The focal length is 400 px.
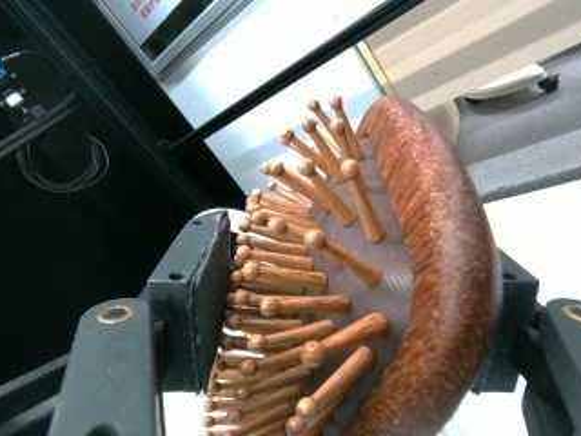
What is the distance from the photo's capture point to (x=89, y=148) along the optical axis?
1361mm

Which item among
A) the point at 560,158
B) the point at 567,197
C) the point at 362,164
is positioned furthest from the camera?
the point at 560,158

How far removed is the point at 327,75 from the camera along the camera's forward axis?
1292 mm

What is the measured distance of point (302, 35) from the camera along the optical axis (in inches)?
47.91

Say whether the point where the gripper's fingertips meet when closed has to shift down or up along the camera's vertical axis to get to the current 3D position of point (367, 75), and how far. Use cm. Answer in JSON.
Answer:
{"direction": "up", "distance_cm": 45.9}

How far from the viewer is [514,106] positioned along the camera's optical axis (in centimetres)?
155.8

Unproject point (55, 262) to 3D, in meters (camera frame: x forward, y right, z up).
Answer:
(1.247, -0.746, -0.141)

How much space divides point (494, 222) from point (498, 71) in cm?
102.7

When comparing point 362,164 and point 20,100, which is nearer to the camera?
point 362,164

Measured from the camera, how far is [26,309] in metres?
1.17

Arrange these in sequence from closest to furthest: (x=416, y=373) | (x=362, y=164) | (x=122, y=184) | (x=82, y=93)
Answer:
(x=416, y=373) → (x=362, y=164) → (x=82, y=93) → (x=122, y=184)

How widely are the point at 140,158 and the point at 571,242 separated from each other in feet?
4.53

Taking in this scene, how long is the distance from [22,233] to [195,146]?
589 millimetres

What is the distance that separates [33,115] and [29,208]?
0.950 feet

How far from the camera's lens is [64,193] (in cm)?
129.1

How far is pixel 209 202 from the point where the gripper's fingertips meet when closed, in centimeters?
141.1

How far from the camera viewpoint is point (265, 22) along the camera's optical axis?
1.23m

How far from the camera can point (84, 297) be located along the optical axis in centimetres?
128.7

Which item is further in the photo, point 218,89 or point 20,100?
point 218,89

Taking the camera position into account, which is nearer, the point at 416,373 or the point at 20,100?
the point at 416,373

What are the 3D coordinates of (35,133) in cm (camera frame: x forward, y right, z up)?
(121.2, -78.8, 26.1)

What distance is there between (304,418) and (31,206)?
1.41 metres

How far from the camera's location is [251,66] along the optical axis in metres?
1.34

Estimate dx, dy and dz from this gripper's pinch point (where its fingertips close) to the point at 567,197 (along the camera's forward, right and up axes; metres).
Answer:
(0.177, 0.196, 0.022)

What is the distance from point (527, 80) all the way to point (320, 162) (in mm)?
1757

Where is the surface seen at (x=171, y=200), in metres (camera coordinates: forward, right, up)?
(1.520, -0.457, 0.066)

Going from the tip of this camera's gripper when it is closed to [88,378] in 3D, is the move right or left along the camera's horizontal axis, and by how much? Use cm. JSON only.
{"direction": "left", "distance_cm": 3.7}
